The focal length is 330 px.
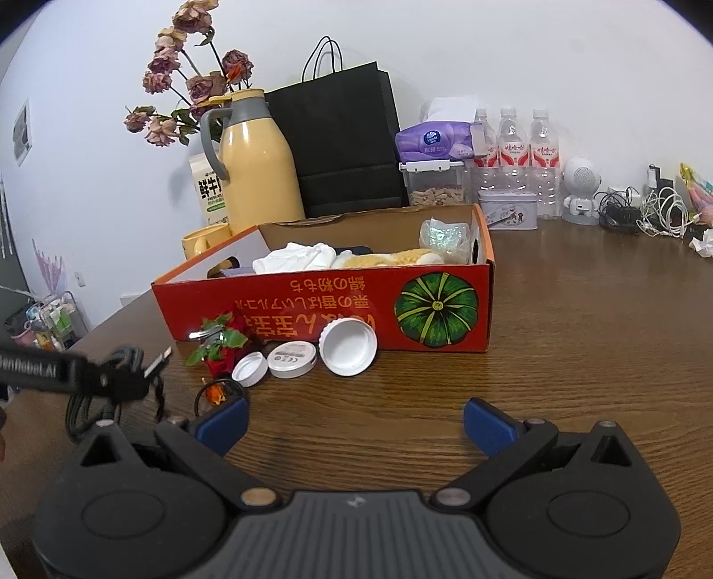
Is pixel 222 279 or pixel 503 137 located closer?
pixel 222 279

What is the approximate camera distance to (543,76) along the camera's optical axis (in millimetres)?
446

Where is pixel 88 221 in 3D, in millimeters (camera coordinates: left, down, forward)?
(1143, -425, 1017)

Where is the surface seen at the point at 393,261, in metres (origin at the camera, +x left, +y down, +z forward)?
(-0.031, -0.051, 0.279)

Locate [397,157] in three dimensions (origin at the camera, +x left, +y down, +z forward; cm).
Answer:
(-7.2, -29.4, 54.2)

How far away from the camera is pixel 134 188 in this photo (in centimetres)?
87.3

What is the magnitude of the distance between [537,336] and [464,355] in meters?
0.069

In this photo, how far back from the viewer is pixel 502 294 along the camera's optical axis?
1.030ft

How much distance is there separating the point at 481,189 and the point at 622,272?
1.049ft

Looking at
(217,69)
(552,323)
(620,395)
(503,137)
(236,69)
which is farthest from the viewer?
(217,69)

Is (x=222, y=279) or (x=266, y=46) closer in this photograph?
(x=222, y=279)

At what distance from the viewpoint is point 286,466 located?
173 millimetres

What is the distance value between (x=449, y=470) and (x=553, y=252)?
37.9cm

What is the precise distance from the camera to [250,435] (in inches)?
7.82

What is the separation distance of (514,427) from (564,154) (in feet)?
2.215

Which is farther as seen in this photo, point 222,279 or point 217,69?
point 217,69

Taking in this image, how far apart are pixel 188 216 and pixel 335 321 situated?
2.816 feet

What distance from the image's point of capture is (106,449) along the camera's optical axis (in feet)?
0.216

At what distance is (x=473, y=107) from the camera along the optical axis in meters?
0.481

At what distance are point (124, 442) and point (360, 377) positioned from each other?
0.181 meters

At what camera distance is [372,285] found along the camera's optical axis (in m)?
0.230

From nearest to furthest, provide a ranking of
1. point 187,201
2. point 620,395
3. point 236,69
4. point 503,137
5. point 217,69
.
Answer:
point 620,395, point 236,69, point 503,137, point 217,69, point 187,201

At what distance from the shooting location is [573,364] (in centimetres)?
20.3
